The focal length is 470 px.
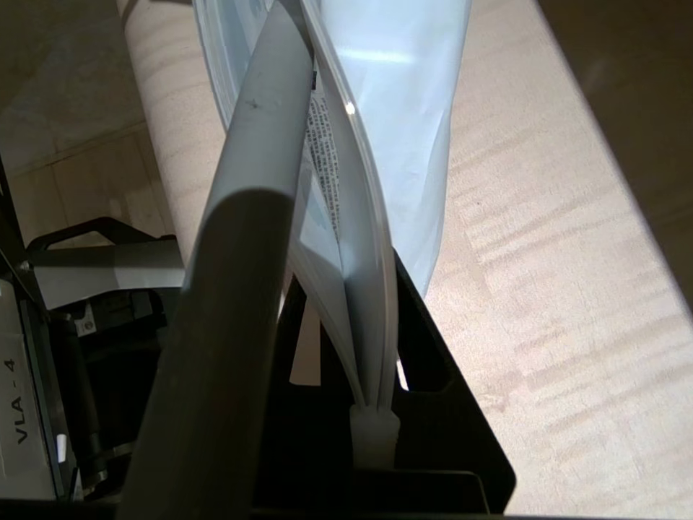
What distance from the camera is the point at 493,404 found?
0.649 feet

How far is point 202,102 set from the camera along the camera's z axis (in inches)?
8.74

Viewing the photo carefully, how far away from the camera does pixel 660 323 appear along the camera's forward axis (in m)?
0.207

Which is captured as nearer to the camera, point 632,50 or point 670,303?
point 670,303

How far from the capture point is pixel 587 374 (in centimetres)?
20.2

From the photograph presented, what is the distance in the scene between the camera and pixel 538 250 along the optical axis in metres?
0.212

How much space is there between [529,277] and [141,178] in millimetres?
962

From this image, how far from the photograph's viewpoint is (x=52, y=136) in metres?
1.019

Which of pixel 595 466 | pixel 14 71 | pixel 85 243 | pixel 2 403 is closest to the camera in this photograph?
pixel 595 466

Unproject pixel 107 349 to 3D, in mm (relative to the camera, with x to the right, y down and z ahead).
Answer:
(-393, 148, 736)

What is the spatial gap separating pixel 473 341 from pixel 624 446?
72 millimetres

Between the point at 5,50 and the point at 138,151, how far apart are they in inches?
18.10

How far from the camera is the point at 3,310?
327 mm

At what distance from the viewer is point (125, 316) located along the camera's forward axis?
727 millimetres

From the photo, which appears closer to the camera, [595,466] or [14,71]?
[595,466]

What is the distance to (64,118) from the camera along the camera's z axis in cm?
102.7

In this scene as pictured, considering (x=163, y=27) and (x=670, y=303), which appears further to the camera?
(x=163, y=27)

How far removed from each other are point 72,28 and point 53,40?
0.054m

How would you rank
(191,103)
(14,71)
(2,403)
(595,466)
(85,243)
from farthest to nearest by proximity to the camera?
(14,71)
(85,243)
(2,403)
(191,103)
(595,466)

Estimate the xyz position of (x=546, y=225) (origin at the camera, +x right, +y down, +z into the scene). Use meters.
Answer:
(0.089, -0.015, 0.214)

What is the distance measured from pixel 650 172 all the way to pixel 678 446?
0.118 m

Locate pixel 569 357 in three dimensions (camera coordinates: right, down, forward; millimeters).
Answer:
(93, 41, 203)

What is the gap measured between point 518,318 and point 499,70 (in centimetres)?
11.9
